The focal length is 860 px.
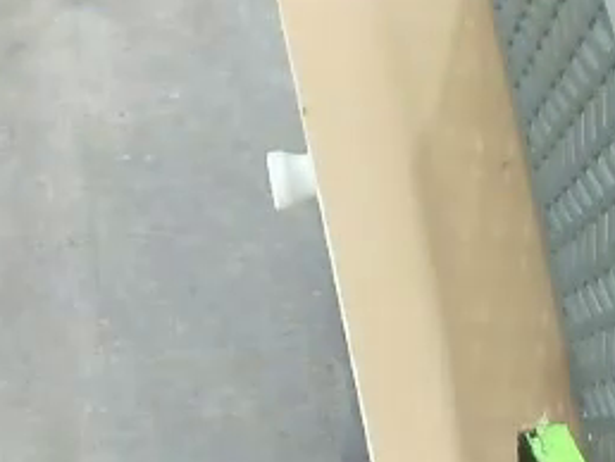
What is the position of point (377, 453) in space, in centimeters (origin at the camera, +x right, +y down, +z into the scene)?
(2.7, 8.4, 31.8)

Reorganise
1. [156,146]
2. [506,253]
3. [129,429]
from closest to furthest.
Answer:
[506,253] → [129,429] → [156,146]

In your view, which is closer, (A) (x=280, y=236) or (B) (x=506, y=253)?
(B) (x=506, y=253)

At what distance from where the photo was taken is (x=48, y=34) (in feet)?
4.258

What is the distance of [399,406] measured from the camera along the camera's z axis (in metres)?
0.322

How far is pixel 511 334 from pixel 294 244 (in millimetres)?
904

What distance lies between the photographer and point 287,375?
1.184m

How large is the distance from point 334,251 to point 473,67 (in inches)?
3.88

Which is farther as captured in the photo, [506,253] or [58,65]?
[58,65]

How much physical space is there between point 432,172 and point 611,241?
0.325 feet

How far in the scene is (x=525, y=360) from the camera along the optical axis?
0.326 metres

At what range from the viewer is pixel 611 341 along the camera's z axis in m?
0.270

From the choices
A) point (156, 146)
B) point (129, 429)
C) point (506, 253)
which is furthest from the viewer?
point (156, 146)

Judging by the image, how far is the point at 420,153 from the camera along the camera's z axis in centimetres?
34.5

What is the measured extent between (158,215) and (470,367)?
37.50 inches

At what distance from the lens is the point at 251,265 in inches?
47.95

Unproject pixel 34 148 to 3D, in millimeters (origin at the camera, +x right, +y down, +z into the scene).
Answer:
(-412, -123, 1253)

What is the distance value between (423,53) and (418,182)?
0.187 ft

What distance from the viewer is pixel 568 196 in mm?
296

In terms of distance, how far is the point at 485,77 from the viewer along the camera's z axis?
35.3cm

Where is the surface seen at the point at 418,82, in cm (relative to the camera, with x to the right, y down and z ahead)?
(4.6, -6.2, 35.2)

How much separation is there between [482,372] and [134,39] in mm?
1085
